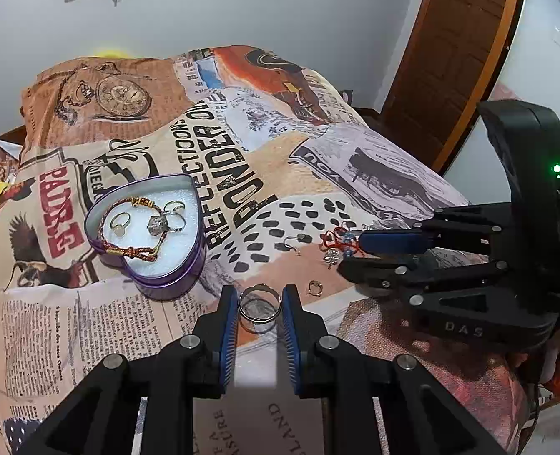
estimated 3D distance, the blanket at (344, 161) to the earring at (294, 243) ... 17.0 centimetres.
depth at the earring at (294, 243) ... 17.7 centimetres.
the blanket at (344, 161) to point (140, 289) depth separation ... 14.0 centimetres.
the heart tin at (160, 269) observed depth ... 15.7 centimetres.
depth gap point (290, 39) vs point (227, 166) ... 98.8 centimetres.
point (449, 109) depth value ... 140.5 centimetres.
